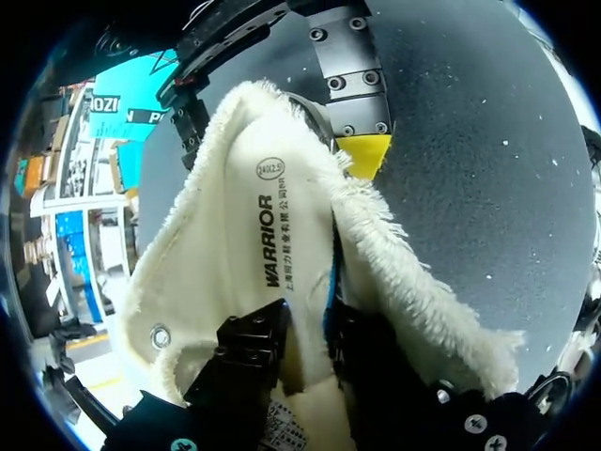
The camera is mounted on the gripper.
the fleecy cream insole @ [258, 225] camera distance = 103 millimetres.
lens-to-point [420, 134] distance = 80 millimetres.
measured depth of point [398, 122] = 84 millimetres.
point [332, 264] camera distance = 94 millimetres.
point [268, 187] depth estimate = 99 millimetres.
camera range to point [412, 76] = 74 millimetres.
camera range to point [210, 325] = 85 millimetres.
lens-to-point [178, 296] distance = 73 millimetres.
